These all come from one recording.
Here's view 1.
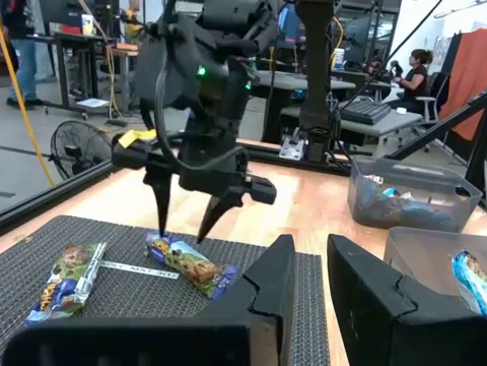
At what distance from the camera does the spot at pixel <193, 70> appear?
28.5 cm
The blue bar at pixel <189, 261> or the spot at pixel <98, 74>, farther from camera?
The spot at pixel <98, 74>
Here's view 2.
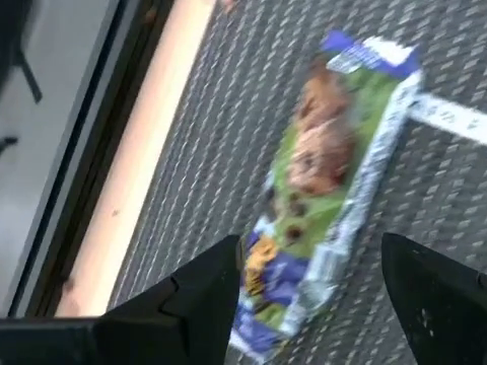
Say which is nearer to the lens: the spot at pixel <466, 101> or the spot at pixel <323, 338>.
The spot at pixel <466, 101>
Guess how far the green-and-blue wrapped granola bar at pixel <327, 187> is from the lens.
11.7 cm
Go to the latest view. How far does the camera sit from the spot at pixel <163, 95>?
17.8 cm
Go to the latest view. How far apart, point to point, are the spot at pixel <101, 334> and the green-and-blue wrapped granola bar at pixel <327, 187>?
9.3 cm
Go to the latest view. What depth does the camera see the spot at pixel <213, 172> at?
16.2 cm
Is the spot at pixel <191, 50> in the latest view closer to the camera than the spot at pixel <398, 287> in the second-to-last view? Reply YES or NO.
NO
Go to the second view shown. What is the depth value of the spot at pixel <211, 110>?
16.4 cm
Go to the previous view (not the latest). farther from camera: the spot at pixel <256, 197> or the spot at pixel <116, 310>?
The spot at pixel <256, 197>
